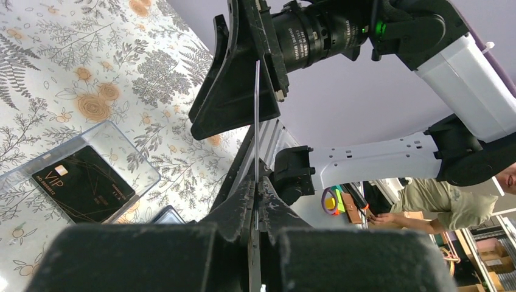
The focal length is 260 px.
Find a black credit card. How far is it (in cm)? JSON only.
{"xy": [81, 182], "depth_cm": 30.5}
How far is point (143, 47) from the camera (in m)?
0.493
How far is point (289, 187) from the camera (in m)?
0.440
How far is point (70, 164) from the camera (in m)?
0.306
